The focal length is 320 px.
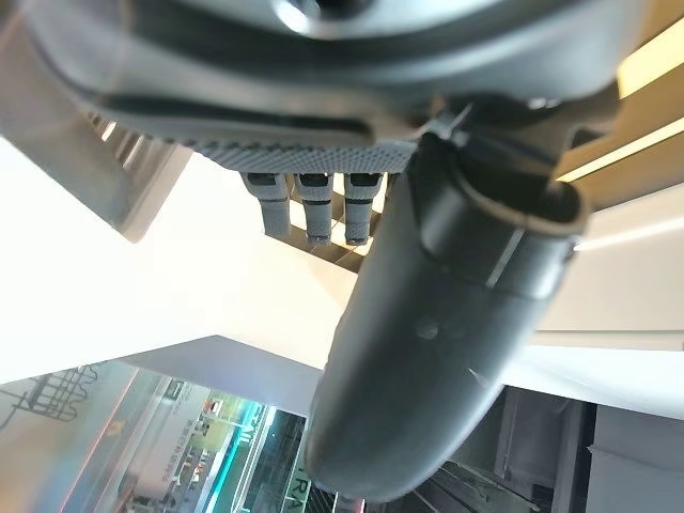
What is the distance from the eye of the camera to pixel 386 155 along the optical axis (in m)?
0.084

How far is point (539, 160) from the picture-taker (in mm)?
53

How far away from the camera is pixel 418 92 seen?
0.167 feet

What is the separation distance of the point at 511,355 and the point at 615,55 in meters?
0.052

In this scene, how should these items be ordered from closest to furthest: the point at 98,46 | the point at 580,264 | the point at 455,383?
the point at 98,46 → the point at 455,383 → the point at 580,264

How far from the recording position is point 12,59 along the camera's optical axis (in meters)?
0.103

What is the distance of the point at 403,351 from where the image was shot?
0.208ft

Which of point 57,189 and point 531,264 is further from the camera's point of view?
point 57,189

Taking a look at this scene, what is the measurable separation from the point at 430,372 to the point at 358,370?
0.015 metres

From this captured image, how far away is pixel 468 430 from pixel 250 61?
85mm

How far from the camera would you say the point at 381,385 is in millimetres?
68

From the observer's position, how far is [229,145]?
0.231 feet

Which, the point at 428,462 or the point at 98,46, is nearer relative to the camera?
the point at 98,46

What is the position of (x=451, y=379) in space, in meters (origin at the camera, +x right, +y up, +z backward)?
(0.019, -0.022, -0.065)

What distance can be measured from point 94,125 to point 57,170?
3.2cm

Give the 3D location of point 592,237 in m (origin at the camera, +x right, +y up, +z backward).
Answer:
(0.522, 0.075, -0.718)

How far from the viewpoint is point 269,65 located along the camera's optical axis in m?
0.049

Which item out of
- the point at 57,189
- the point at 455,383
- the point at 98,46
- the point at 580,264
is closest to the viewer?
the point at 98,46

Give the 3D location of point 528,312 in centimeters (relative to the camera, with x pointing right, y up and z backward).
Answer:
(3.0, -0.7, -5.7)

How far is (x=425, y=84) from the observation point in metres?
0.050

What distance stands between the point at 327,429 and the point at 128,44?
83 millimetres

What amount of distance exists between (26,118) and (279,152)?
0.110 m

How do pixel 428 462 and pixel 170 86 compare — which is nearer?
pixel 170 86
